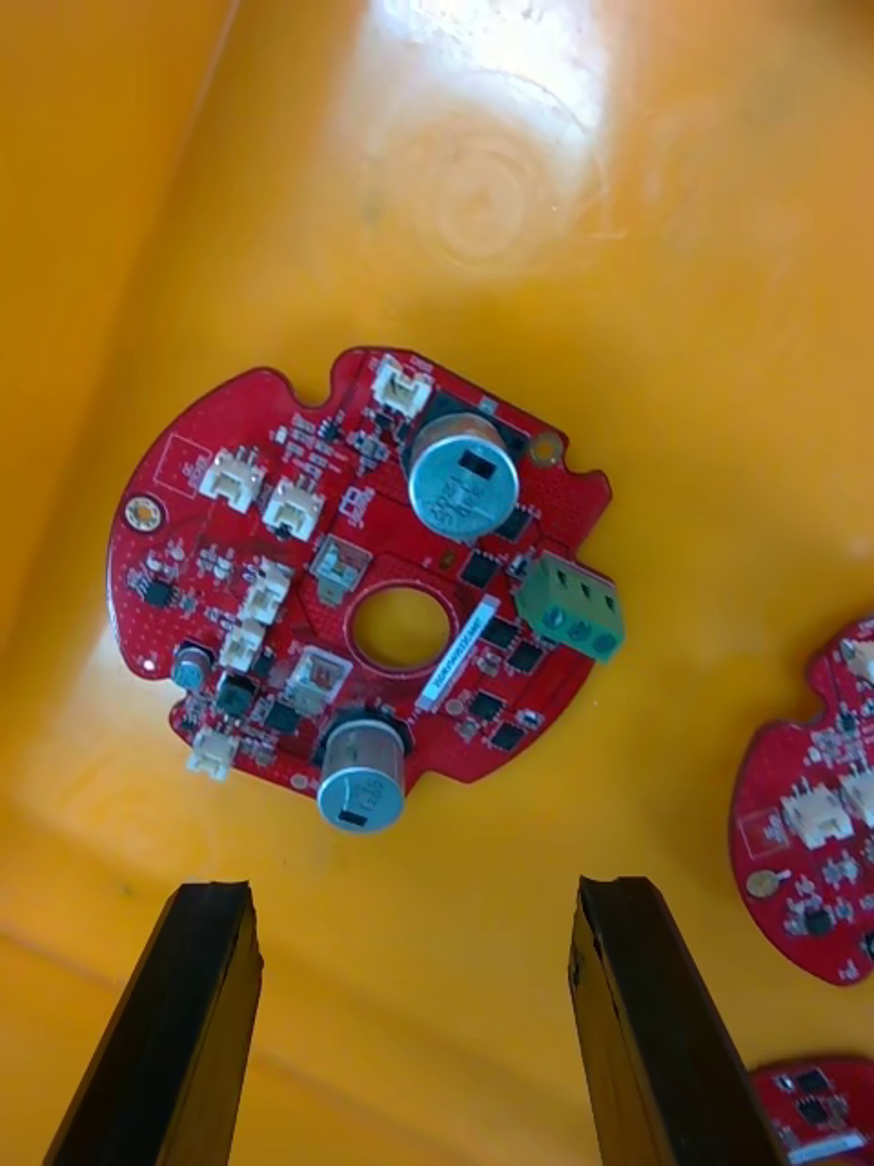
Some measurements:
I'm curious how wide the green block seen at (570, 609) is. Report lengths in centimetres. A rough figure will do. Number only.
2
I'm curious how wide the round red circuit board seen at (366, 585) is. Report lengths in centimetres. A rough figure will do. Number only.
8
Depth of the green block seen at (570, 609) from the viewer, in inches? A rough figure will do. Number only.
5
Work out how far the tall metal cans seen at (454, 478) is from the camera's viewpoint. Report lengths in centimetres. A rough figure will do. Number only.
10
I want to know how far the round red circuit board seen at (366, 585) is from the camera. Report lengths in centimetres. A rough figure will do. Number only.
13
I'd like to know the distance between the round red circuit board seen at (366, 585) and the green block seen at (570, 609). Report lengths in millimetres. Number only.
37
